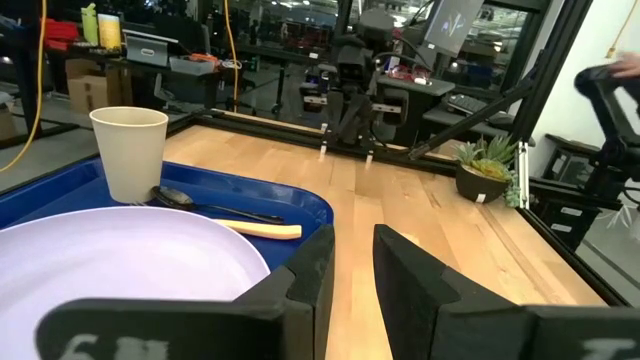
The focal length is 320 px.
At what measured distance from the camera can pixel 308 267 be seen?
0.07 metres

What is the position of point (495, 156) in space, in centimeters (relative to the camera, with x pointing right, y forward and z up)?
(38.6, 72.1, 5.9)

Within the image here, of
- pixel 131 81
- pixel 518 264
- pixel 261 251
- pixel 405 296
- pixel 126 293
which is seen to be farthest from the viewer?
pixel 131 81

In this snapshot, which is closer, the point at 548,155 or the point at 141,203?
the point at 141,203

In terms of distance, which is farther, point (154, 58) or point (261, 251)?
point (154, 58)

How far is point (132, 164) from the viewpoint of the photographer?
0.40 meters

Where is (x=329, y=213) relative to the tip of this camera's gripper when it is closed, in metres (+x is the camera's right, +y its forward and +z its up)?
(-0.001, 0.337, -0.023)

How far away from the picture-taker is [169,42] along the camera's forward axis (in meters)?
1.98

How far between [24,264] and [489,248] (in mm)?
584

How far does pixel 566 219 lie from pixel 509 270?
0.66m

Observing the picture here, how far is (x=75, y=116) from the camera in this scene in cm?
303.8

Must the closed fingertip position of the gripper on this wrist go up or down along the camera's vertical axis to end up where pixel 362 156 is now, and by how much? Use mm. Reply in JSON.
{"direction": "up", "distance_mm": 85}

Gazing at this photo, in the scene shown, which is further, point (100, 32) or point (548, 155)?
point (548, 155)

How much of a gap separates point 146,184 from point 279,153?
0.35 metres

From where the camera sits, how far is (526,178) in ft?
2.40

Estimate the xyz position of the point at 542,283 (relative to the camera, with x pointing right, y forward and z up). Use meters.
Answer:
(0.311, 0.454, -0.143)

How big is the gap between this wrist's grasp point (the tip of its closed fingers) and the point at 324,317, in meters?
0.04

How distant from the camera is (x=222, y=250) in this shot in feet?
1.12

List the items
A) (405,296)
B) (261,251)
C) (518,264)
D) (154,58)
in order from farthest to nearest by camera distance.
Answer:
(154,58)
(518,264)
(261,251)
(405,296)

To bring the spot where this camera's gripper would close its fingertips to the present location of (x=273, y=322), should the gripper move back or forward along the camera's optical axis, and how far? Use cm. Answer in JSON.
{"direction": "back", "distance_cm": 7.3}

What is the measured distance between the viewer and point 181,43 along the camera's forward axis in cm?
222.4

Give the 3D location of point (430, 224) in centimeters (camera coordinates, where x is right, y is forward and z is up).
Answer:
(18.5, 55.6, -7.2)

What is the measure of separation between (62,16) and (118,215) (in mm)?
2904

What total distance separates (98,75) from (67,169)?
350.3 centimetres

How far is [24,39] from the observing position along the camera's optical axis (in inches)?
73.90

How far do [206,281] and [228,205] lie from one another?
0.552 feet

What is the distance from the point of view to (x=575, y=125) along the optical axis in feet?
10.41
